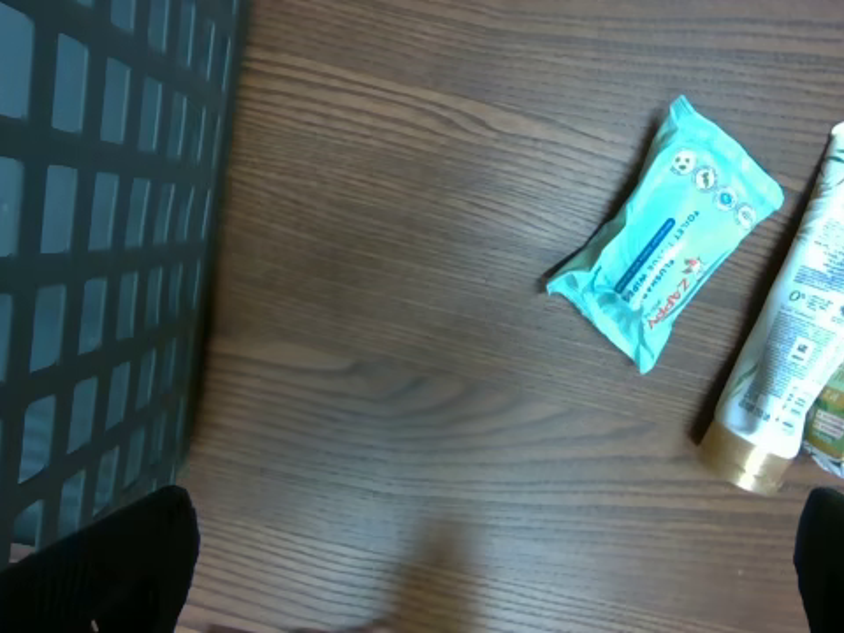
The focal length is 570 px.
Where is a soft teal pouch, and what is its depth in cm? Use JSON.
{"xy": [705, 194], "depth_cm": 30.5}
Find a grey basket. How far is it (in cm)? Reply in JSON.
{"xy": [76, 87], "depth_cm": 17.1}
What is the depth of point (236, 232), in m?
0.337
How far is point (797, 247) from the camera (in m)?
0.320
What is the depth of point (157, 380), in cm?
26.3
